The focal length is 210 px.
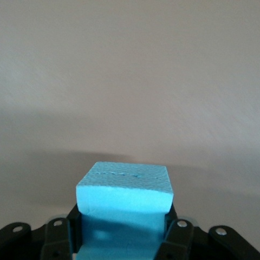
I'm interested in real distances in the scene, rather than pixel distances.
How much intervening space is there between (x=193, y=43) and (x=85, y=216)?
0.727 ft

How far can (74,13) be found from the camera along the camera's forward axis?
24.3cm

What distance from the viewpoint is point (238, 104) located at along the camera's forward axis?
0.251 metres

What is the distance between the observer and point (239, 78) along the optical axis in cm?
24.9

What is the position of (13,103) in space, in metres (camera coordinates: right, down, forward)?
(-0.135, -0.030, 0.248)

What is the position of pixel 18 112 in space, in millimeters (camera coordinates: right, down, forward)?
(-130, -20, 249)

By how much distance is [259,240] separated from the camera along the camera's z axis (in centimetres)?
25.9

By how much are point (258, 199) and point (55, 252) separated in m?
0.260

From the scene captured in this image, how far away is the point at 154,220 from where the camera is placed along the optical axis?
0.123 m

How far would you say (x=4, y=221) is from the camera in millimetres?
255

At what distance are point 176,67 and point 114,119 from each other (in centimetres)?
9.6

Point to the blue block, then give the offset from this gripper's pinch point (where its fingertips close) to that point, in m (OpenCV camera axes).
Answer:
(125, 189), offset (0.000, -0.029, -0.043)

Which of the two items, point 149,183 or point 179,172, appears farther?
point 179,172

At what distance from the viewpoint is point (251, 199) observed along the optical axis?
25.6cm

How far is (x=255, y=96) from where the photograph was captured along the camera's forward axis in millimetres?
250

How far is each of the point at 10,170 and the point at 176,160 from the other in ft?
0.650

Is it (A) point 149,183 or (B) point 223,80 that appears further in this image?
(B) point 223,80

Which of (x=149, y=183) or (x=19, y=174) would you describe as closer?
(x=149, y=183)
